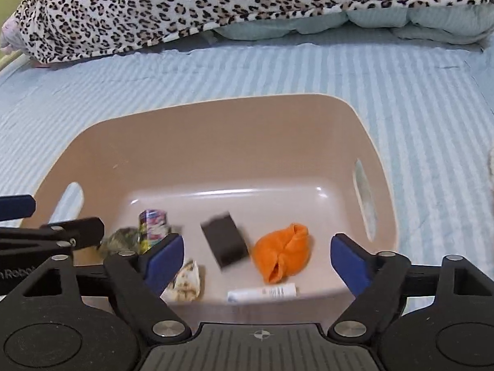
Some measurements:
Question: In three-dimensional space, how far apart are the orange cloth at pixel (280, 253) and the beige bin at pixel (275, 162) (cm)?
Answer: They're about 10.5 centimeters apart.

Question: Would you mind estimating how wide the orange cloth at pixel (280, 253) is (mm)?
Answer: Something like 53 millimeters.

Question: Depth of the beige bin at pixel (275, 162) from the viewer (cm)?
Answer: 32.9 centimeters from the camera.

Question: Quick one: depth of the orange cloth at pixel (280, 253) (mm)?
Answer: Its depth is about 262 millimeters.

